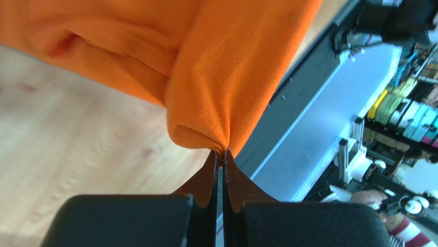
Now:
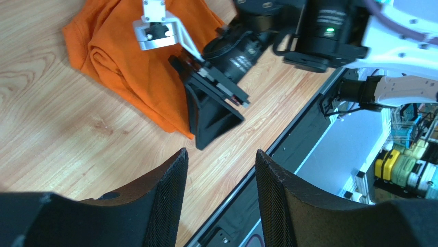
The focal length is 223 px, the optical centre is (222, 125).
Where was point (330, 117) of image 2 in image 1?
[341, 56]
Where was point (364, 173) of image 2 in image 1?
[362, 119]
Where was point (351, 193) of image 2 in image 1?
[346, 140]
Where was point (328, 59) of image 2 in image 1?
moved
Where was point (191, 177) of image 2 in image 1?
[160, 144]
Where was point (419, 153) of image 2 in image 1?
[406, 92]
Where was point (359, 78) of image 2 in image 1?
[384, 2]
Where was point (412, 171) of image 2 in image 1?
[396, 109]
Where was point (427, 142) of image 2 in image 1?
[417, 80]
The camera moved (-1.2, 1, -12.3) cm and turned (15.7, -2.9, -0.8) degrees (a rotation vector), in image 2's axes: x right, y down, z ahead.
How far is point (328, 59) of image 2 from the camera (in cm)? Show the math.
In image 1: it moved, so can't triangulate
Depth by eye ~ 24.0 cm
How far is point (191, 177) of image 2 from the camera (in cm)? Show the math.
In image 1: (160, 144)
Lens distortion: small
Corrected for the turn = (160, 144) rotated by (-15.7, 2.9, 0.8) degrees = (168, 207)
Shift in y = 207 - 177 = 30 px
Pixels from centre = 207 - 125 = 82 px
Depth = (focal length * move down - pixels from centre * move ahead) / shift = (223 * 1 - 82 * (-12.3)) / 30 = (223 - (-1008.6)) / 30 = 1231.6 / 30 = 41.1 cm
